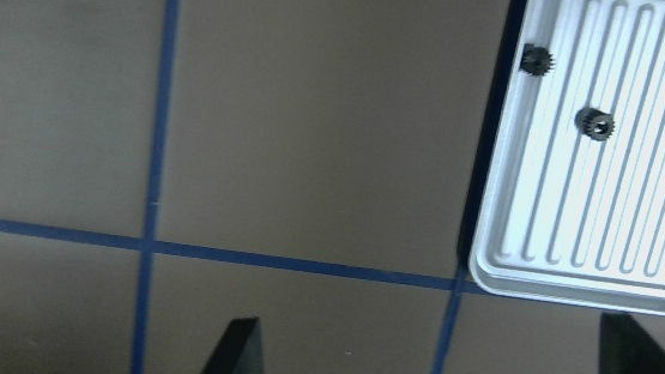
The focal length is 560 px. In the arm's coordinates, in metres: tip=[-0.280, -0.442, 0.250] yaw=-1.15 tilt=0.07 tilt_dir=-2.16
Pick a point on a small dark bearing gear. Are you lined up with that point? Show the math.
Small dark bearing gear: at (536, 58)
Going straight down, the gripper lands at: (390, 146)
Offset right in the image ≈ 0.103 m
Offset up in the image ≈ 0.064 m
Image right, in the arm's axes = (cos(yaw), sin(yaw)) = (cos(-1.15), sin(-1.15)) = (0.408, -0.913)
Image up, in the arm's axes = (-sin(yaw), cos(yaw)) = (0.913, 0.408)
Move = offset right × image right + offset up × image up = 0.103 × (0.408, -0.913) + 0.064 × (0.913, 0.408) = (0.100, -0.068) m
Goal = tip + move = (-0.280, -0.442) + (0.100, -0.068) = (-0.180, -0.510) m
Length of the move = √(0.100² + (-0.068)²) = 0.121 m
Lined up (within 0.02 m)? 0.121 ≥ 0.02, so no
